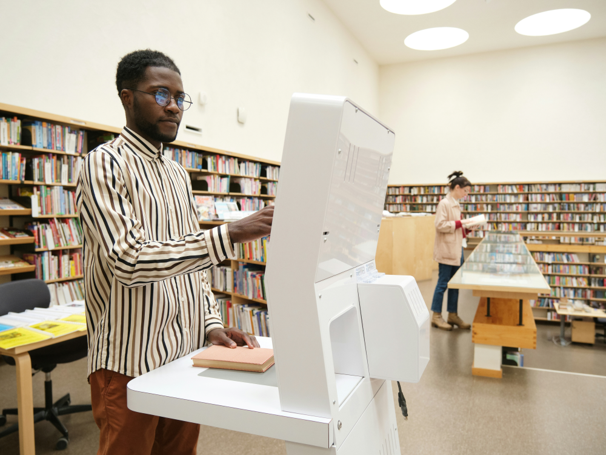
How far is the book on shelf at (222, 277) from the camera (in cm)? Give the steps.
Edge pixels: (221, 266), (221, 290)
Physical size ≈ 24.0 cm
Apparent size = 290 - 266 = 24 px
Focal length ≈ 400 px
Distance from the camera = focal length · physical size / apparent size = 400 · 24.0 / 24 = 400.0 cm
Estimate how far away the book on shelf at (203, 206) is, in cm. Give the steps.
Edge pixels: (205, 195), (205, 220)
Physical size ≈ 28.8 cm
Apparent size = 220 - 195 = 25 px
Distance from the camera = focal length · physical size / apparent size = 400 · 28.8 / 25 = 460.8 cm
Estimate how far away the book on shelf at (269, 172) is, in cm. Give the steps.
Edge pixels: (260, 172), (279, 172)
Physical size ≈ 30.6 cm
Apparent size = 279 - 260 = 19 px
Distance from the camera = focal length · physical size / apparent size = 400 · 30.6 / 19 = 644.2 cm
